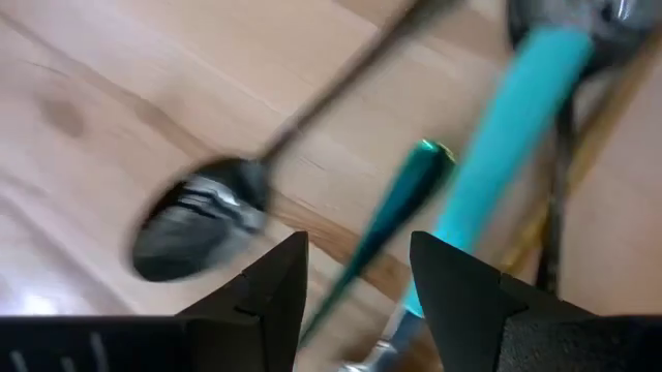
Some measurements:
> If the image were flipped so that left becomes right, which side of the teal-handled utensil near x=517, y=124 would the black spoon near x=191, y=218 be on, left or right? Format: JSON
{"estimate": "right"}
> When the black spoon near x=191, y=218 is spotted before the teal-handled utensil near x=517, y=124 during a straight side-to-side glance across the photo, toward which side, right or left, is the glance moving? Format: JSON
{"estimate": "right"}
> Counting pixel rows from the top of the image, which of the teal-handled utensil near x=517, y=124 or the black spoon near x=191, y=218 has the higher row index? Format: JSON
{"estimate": "the black spoon"}
